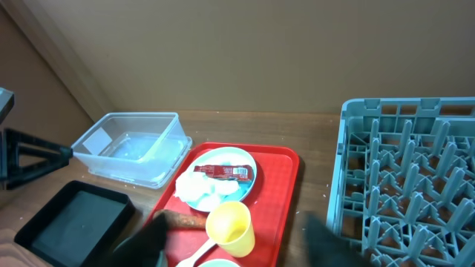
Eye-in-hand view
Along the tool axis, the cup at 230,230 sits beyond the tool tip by 25.2 centimetres.
